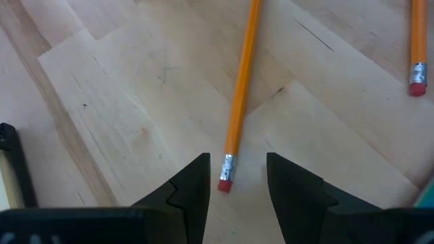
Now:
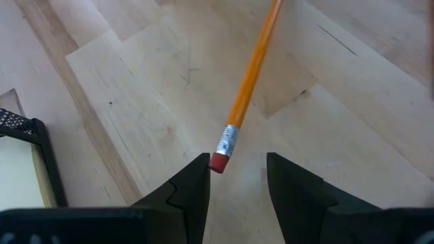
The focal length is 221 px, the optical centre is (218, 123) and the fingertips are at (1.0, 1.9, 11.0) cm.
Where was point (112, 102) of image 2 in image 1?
[86, 103]
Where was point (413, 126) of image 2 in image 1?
[388, 123]
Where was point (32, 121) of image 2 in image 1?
[0, 126]
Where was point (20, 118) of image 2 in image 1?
out of view
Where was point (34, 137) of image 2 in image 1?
[2, 142]
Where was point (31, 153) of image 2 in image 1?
[0, 159]
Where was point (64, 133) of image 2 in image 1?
[35, 136]
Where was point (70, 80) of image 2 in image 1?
[42, 82]
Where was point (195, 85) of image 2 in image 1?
[172, 84]
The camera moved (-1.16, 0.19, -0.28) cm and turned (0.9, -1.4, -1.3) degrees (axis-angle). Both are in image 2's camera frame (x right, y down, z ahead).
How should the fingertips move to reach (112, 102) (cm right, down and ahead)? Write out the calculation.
Same point in image 1: (86, 103)
Lens distortion: small
Corrected for the turn = (86, 103) rotated by (-0.9, 1.4, 1.3) degrees = (94, 104)
Shift in x = 94 - 112 = -18 px
Pixels from centre = 94 - 218 = -124 px
Depth = (focal length × move right - pixels from centre × move ahead) / shift = (221 × (-1.16) - (-124) × (-0.28)) / (-18) = (-256.36 - 34.72) / (-18) = -291.08 / (-18) = 16.2 cm
Right of the camera = (x - centre x) × depth / focal length = (112 - 218) × 16.2 / 221 = -7.8 cm
Down from the camera = (y - centre y) × depth / focal length = (102 - 123) × 16.2 / 221 = -1.5 cm
Offset = (right, down, depth) - fingertips = (-7.8, -1.5, 16.2) - (1.0, 1.9, 11.0) = (-8.8, -3.4, 5.2) cm
Between the fingers? no
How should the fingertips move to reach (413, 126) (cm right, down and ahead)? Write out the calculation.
Same point in image 1: (388, 123)
Lens distortion: small
Corrected for the turn = (388, 123) rotated by (-0.9, 1.4, 1.3) degrees = (397, 131)
Shift in x = 397 - 413 = -16 px
Pixels from centre = 397 - 218 = 179 px
Depth = (focal length × move right - pixels from centre × move ahead) / shift = (221 × (-1.16) - 179 × (-0.28)) / (-16) = (-256.36 - (-50.12)) / (-16) = -206.24 / (-16) = 12.9 cm
Right of the camera = (x - centre x) × depth / focal length = (413 - 218) × 12.9 / 221 = 11.4 cm
Down from the camera = (y - centre y) × depth / focal length = (126 - 123) × 12.9 / 221 = 0.2 cm
Offset = (right, down, depth) - fingertips = (11.4, 0.2, 12.9) - (1.0, 1.9, 11.0) = (10.4, -1.7, 1.9) cm
Between the fingers? no
